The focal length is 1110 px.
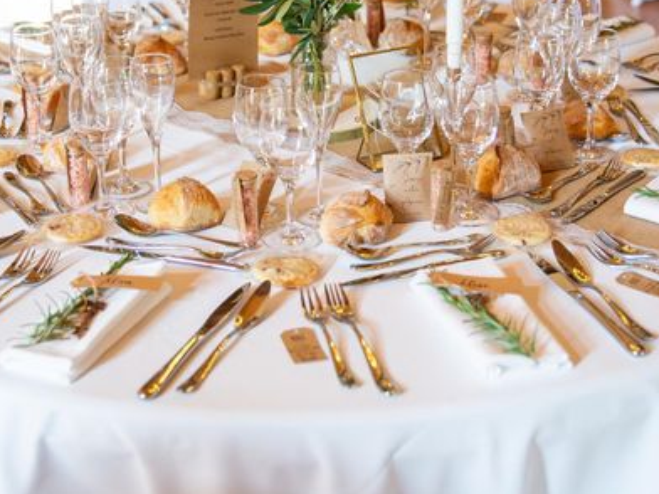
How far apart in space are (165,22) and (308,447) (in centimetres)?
164

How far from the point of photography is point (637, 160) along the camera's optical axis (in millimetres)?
1818

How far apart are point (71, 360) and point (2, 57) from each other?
1272 mm

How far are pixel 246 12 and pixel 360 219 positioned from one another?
50cm

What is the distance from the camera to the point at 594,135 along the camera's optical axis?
1.91 meters

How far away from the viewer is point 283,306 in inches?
55.3

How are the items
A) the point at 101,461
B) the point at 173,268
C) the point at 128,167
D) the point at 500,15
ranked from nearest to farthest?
the point at 101,461
the point at 173,268
the point at 128,167
the point at 500,15

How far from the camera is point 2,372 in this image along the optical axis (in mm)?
1262

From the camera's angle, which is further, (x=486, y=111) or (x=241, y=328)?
(x=486, y=111)

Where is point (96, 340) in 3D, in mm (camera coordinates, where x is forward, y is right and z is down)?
(1290, -270, 108)

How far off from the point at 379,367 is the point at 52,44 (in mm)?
1080

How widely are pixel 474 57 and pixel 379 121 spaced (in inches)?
19.6

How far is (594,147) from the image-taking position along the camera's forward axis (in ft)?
6.20

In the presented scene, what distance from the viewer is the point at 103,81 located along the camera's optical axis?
5.27ft

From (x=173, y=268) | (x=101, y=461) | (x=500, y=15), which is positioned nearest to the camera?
(x=101, y=461)

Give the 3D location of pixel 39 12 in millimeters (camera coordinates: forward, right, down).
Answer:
(4322, -1145, -925)

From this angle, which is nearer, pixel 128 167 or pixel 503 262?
pixel 503 262

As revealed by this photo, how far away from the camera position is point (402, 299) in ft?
4.65

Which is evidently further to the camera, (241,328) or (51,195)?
(51,195)

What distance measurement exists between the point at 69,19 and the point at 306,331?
101 centimetres

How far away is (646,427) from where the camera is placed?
129cm

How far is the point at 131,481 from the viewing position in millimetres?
1258

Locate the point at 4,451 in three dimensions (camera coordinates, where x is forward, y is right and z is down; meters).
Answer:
(1.26, -0.37, 0.23)
